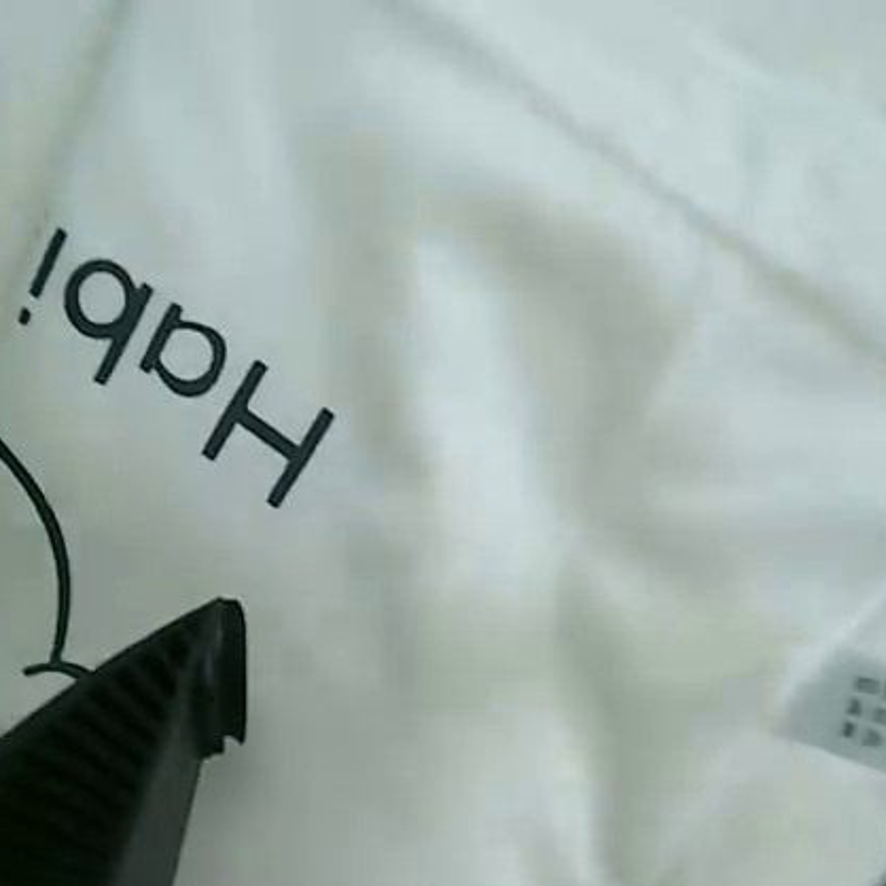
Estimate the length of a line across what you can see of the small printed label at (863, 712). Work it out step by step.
True size ≈ 1.7 cm
Opposite edges: (847, 756), (883, 661)
Size in the image = √((883 − 847)² + (756 − 661)²) = 102 px
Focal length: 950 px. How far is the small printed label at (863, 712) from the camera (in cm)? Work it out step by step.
Depth = focal length × true size / size in the image = 950 × 1.7 / 102 = 15.8 cm
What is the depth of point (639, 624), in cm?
16.2
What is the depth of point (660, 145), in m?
0.153
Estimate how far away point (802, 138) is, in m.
0.147
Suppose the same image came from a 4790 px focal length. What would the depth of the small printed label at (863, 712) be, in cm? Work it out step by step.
Depth = focal length × true size / size in the image = 4790 × 1.7 / 102 = 79.8 cm
